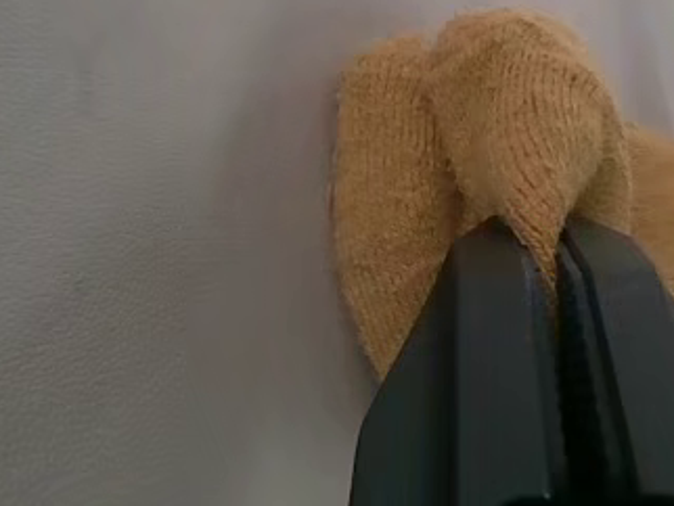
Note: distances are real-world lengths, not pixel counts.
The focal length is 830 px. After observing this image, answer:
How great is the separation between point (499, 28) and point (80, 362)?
6.4cm

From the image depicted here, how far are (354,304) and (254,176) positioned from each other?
2.2 centimetres

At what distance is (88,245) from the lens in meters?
0.09

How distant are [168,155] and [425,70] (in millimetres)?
39

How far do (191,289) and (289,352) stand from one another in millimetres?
17

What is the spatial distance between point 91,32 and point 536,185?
0.169 ft

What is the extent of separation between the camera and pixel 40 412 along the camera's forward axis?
0.08 m

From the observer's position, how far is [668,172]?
0.421 ft

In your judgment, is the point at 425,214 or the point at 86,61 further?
the point at 425,214

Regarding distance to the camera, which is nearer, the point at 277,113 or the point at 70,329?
the point at 70,329

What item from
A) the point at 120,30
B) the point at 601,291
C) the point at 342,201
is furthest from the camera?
the point at 342,201

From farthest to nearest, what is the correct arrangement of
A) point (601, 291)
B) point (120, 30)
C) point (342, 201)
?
point (342, 201) > point (120, 30) > point (601, 291)

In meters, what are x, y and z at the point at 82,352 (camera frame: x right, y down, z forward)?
(-0.024, 0.009, 0.085)

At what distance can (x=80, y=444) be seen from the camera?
0.271 feet

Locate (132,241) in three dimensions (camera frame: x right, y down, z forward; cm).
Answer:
(-2.1, -0.1, 9.2)

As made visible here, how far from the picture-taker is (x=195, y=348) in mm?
96

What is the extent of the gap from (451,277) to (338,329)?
1.46 inches

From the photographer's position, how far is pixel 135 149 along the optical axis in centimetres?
9.4

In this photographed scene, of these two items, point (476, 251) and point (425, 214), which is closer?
point (476, 251)

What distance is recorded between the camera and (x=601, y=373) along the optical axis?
0.217 ft

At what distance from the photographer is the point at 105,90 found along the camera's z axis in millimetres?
93

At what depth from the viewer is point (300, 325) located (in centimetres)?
10.9

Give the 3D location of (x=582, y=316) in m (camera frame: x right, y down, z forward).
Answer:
(0.022, 0.006, 0.072)
